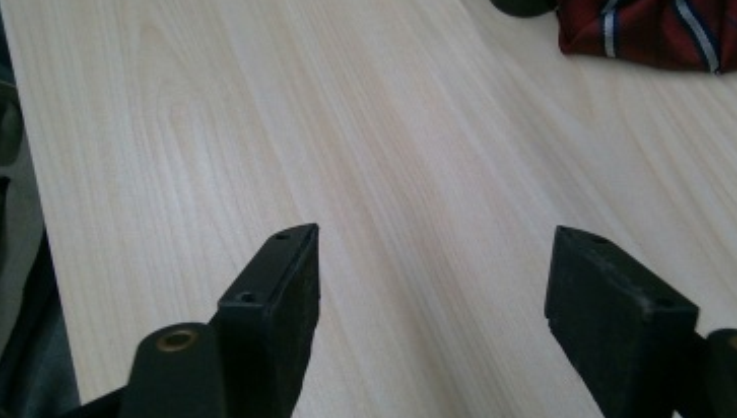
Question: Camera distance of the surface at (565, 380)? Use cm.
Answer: 15.7

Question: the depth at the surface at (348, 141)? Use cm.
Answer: 19.8

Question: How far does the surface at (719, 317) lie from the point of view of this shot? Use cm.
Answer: 15.8

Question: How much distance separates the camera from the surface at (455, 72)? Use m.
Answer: 0.204

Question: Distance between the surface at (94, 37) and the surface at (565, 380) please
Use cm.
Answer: 27.0

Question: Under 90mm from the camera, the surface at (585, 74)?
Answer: No.

